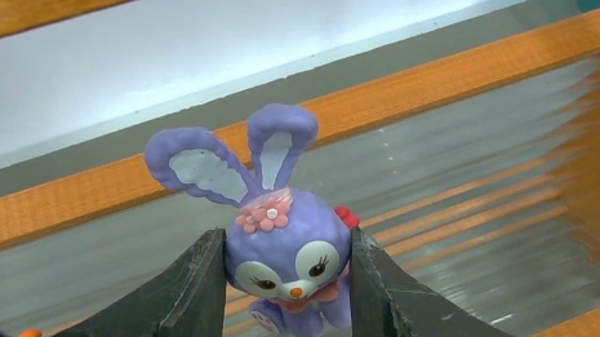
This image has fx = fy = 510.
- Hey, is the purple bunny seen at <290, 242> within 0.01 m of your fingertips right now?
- no
